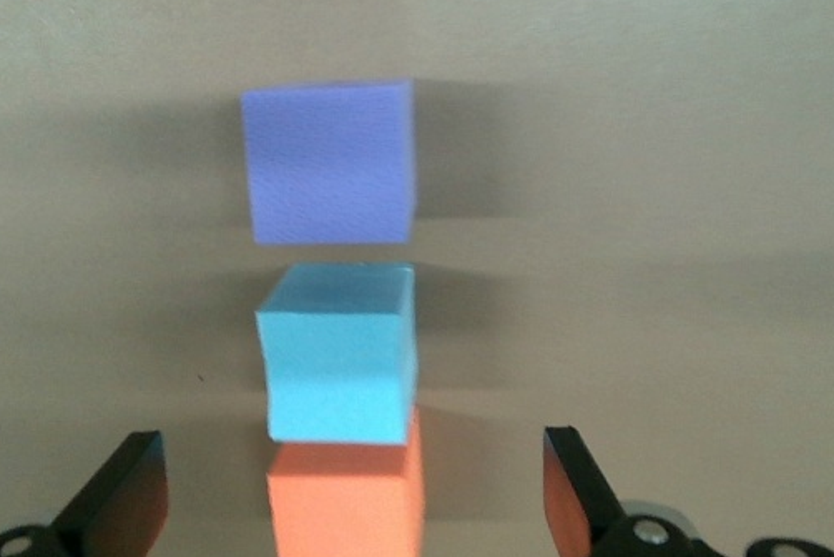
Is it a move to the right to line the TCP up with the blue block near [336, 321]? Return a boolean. False
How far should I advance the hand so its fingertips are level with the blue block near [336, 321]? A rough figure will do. Around 3 in forward.
